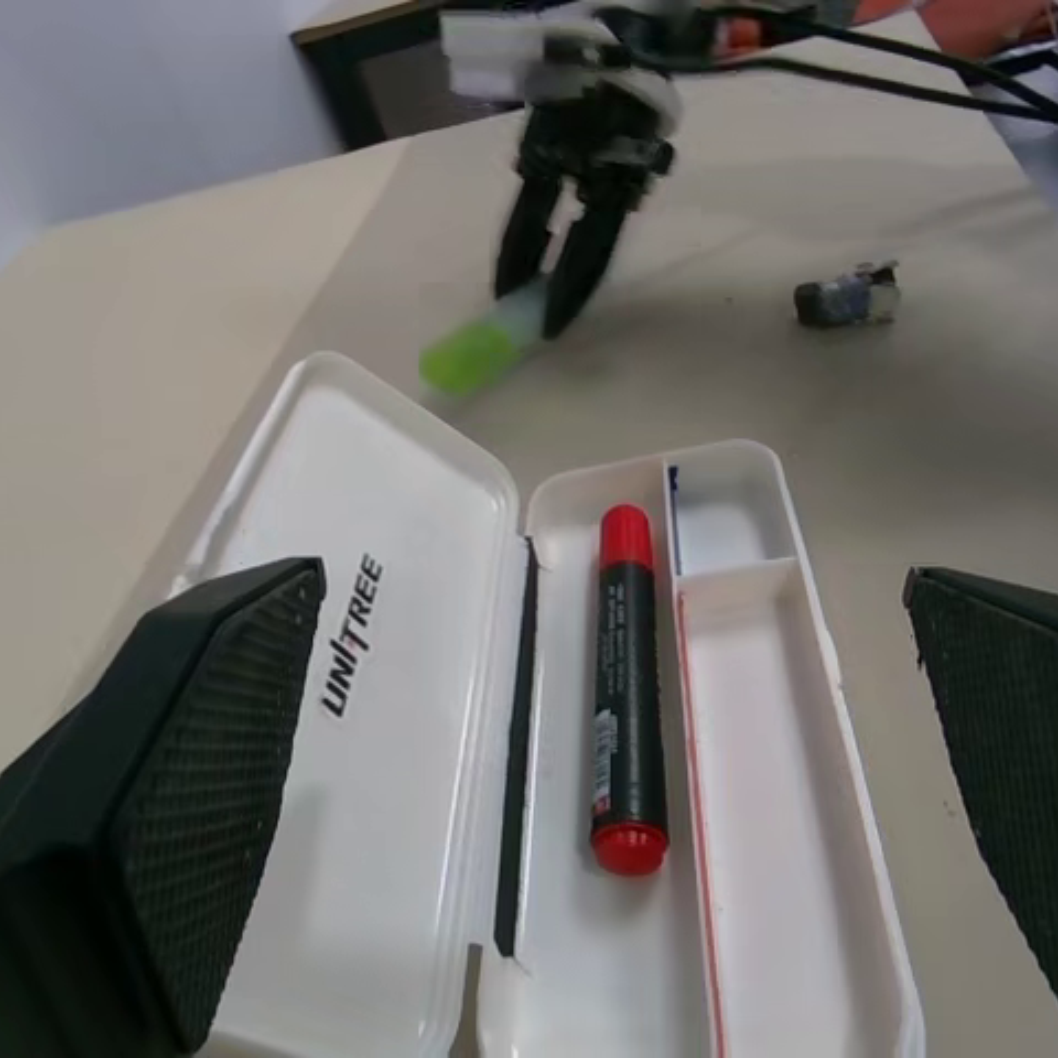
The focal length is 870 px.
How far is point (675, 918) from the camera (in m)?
0.185
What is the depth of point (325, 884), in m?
0.163
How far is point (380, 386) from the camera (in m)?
0.253
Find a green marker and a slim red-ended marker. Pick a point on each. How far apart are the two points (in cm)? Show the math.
Green marker: at (483, 347), depth ≈ 38.3 cm
Slim red-ended marker: at (627, 825), depth ≈ 18.4 cm
Offset across the image ≈ 15.2 cm
Depth offset = 38.3 − 18.4 = 19.9 cm
Straight-line distance = √(offset across the image² + depth offset²) = √(15.2² + 19.9²) = 25.0 cm
